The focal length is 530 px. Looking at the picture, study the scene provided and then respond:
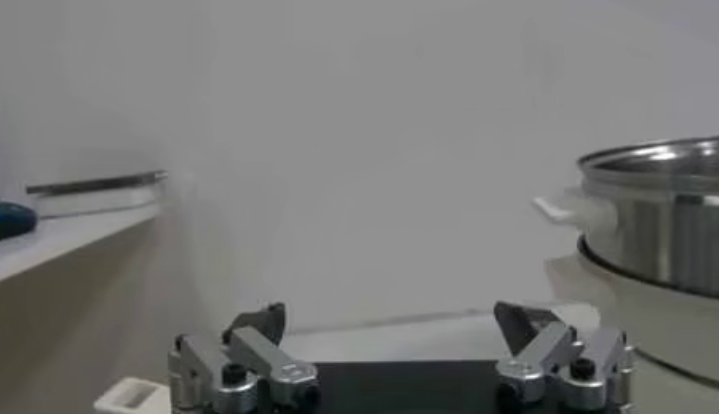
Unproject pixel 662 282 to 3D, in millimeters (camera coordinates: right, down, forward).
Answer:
(192, 47, 330)

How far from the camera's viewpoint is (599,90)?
67.5cm

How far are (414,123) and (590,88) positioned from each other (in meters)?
0.234

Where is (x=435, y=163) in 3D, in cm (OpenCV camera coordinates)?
(10.2, -5.8, 70.0)

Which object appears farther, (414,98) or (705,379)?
(414,98)

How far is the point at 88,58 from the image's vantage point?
0.685 m

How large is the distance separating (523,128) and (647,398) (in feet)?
1.322

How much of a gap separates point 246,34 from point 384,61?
18.2 cm

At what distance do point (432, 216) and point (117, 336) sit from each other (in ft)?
1.563

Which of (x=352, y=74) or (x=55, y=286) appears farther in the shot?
(x=55, y=286)

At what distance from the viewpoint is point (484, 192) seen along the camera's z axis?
70.6cm

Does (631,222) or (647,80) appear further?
(647,80)

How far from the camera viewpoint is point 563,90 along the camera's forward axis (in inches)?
26.65

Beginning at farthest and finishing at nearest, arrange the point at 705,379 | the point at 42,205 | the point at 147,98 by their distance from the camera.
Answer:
the point at 147,98 → the point at 42,205 → the point at 705,379

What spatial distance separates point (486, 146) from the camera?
69.4cm

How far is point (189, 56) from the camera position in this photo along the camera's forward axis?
2.236 feet

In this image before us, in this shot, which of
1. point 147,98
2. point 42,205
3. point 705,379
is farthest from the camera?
point 147,98

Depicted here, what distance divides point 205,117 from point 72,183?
0.592ft

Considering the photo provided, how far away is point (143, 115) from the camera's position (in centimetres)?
69.7

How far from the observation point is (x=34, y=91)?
69.4 cm

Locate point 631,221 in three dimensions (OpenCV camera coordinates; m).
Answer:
(0.179, 0.009, 0.341)

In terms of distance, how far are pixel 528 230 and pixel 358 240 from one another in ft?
0.759

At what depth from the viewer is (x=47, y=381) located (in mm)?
765
